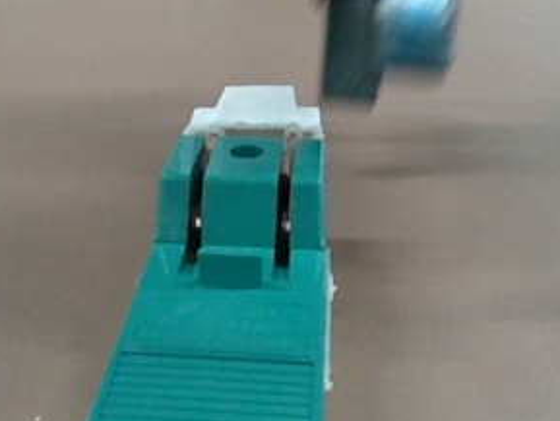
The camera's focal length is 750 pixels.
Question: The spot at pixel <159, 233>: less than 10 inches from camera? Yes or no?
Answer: Yes.

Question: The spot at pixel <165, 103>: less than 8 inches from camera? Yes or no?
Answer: No.

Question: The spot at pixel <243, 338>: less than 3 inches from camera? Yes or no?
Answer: No.

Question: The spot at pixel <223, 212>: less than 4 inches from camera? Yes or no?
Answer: No.

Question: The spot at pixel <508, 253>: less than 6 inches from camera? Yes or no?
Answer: No.

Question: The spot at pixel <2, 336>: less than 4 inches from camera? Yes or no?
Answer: No.

